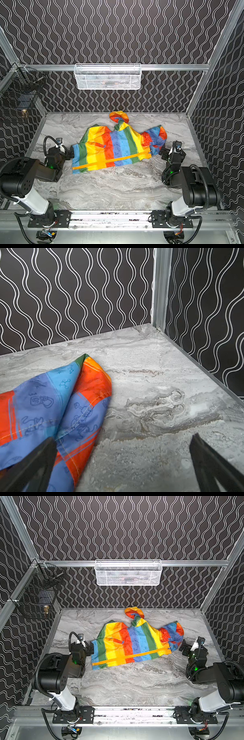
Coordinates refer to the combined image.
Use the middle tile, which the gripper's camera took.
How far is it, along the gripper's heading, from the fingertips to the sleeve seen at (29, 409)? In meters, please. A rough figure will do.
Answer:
0.07m
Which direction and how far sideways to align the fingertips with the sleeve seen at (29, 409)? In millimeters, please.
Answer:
left by 118mm
